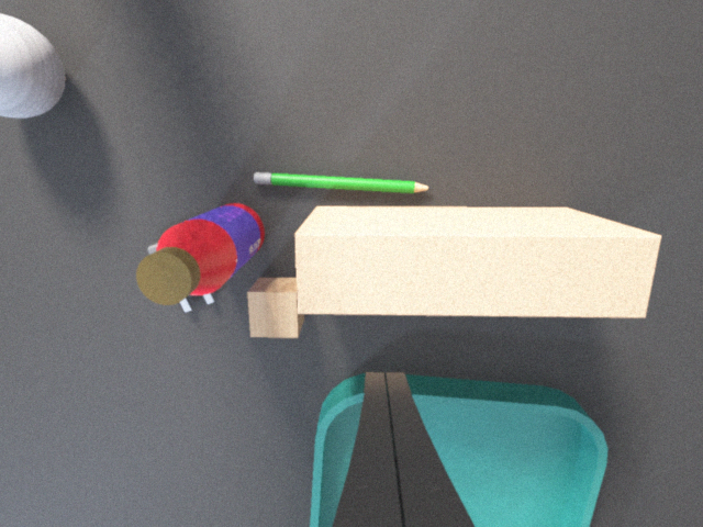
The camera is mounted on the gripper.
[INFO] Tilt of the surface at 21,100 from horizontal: 63 degrees
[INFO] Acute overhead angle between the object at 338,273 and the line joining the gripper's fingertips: 0 degrees
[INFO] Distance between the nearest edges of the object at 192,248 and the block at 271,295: 20 millimeters
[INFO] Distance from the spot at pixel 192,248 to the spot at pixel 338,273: 85 millimeters
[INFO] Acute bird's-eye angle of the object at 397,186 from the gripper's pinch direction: 3 degrees
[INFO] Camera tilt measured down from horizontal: 75 degrees
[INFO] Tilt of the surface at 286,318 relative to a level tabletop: 0 degrees
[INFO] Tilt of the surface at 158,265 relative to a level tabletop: 0 degrees
